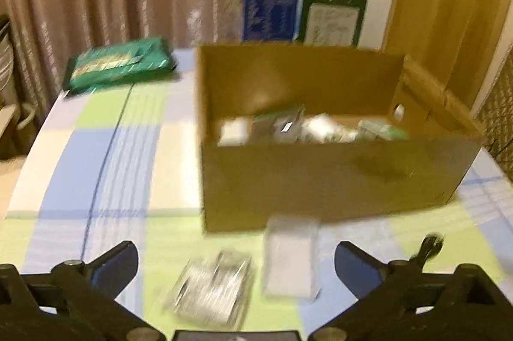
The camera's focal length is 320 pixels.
The white flat packet near (291,258) less wide than 5 in?
=> yes
Need depth of the open cardboard box from the camera. In inches, please.
=> about 11.8 in
which is nearer, the green packet near (120,63) or the white flat packet near (291,258)
=> the white flat packet
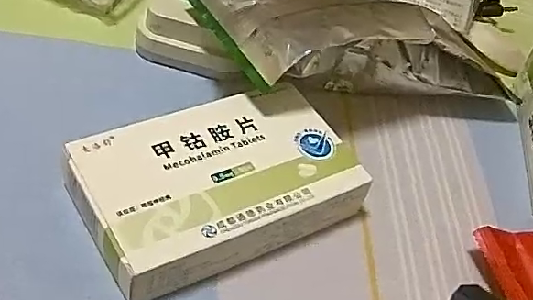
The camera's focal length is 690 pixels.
The white tablet box less wide than 1.2 in?
=> no
Need depth of the crumpled silver foil bag from the camera. In inches, please.
=> about 12.3 in
